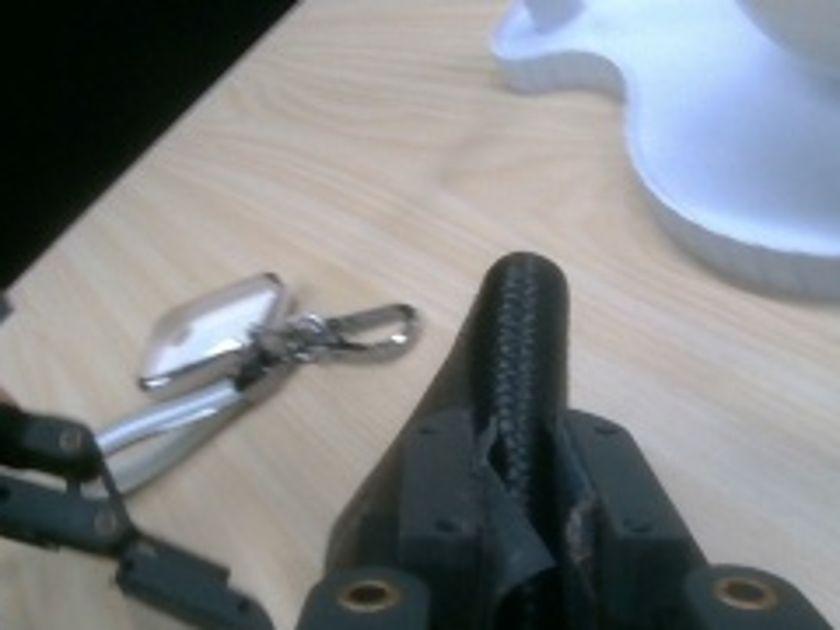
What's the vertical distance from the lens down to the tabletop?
157 mm
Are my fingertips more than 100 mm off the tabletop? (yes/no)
no
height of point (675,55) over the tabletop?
15 mm
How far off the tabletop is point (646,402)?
0 mm
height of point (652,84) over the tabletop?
15 mm
